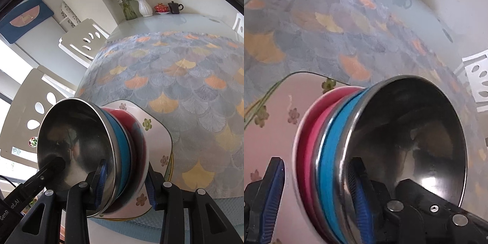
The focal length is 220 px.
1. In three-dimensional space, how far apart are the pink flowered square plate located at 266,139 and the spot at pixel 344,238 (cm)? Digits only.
9.6
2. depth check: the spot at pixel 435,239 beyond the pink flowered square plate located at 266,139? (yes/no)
No.
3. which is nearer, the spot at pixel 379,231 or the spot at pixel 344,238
spot at pixel 379,231
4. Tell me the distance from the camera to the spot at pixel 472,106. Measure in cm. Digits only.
74.8
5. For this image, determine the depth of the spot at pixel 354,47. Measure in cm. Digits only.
35.5
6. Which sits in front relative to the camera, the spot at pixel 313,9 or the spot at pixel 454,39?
spot at pixel 313,9
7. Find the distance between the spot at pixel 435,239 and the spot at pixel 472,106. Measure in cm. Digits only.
77.7
